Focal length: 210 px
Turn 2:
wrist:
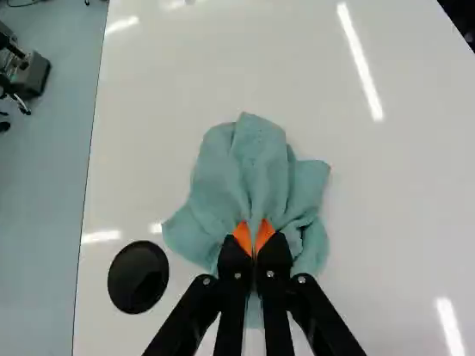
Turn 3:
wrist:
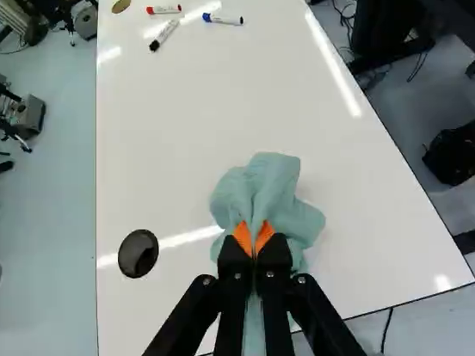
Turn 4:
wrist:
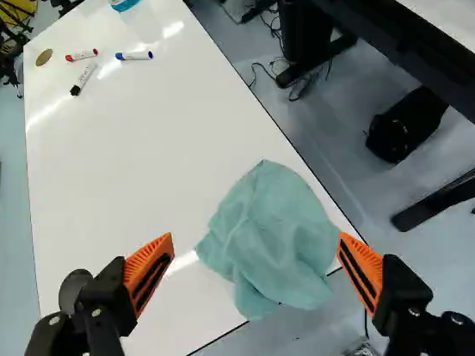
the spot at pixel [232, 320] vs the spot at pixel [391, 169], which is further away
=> the spot at pixel [391, 169]
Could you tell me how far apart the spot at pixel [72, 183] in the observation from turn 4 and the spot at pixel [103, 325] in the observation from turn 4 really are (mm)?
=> 504 millimeters
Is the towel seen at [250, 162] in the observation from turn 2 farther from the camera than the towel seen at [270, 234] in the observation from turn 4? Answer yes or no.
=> no
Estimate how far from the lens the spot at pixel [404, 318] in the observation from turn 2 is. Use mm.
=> 166 millimeters
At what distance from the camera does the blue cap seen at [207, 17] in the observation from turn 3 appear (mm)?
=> 569 millimeters
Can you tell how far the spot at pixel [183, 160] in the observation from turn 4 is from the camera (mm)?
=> 430 millimeters
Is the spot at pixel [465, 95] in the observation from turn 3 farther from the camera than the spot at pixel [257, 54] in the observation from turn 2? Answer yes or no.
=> yes
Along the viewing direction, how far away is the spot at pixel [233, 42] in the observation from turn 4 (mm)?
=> 1726 millimeters
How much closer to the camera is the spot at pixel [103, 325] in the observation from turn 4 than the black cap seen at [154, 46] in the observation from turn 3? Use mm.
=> 491 millimeters
